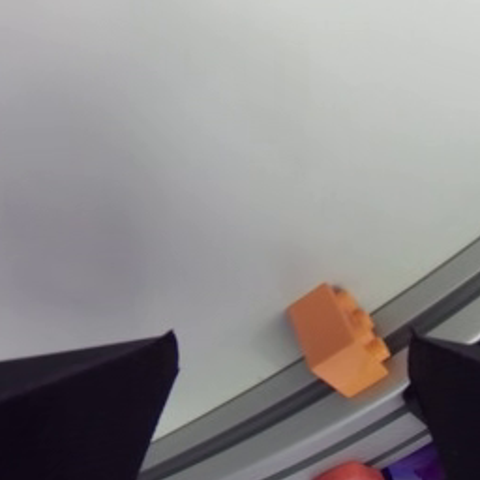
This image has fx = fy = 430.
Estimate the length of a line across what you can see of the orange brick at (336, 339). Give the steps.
Real size ≈ 4.3 cm
Edge pixels: (310, 292), (364, 388)
Size in the image = sqrt((364 - 310)^2 + (388 - 292)^2) = 110 px
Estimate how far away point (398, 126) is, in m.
0.131
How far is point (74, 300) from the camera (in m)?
0.136
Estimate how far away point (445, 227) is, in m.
0.163
